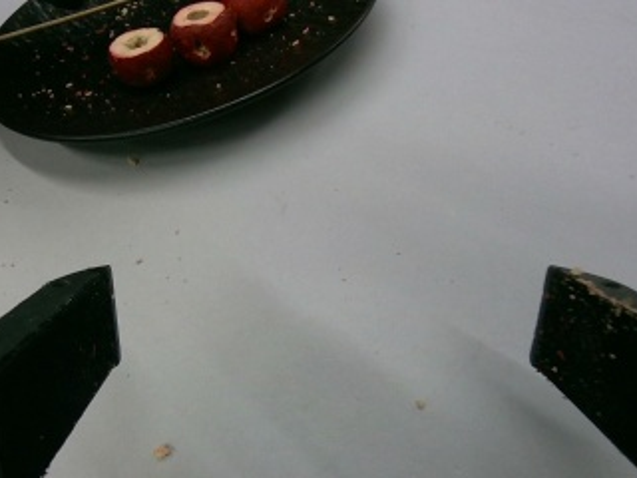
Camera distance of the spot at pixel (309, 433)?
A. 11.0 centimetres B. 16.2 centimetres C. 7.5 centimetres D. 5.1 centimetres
A
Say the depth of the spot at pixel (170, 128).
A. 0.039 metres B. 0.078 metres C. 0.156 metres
C
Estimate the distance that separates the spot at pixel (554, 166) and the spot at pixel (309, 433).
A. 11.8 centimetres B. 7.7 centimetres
A
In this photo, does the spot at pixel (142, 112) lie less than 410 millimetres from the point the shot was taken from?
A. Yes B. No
A
